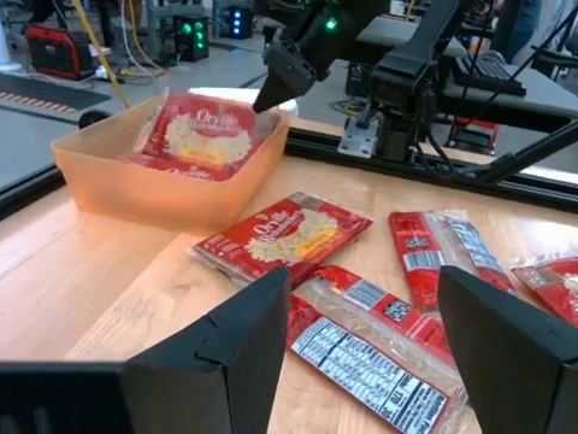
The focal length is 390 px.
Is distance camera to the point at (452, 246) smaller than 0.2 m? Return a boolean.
false
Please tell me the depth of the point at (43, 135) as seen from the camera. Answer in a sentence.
The point at (43, 135) is at a depth of 263.1 cm.
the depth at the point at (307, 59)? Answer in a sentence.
Looking through the camera, the point at (307, 59) is about 41.9 cm away.
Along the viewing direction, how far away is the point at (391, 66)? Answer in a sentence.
From the lens, the point at (391, 66) is about 50.7 cm away.
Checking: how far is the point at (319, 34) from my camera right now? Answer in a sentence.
Relative to the camera, the point at (319, 34) sits at a depth of 40.5 cm.
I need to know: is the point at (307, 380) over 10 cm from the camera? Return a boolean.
true
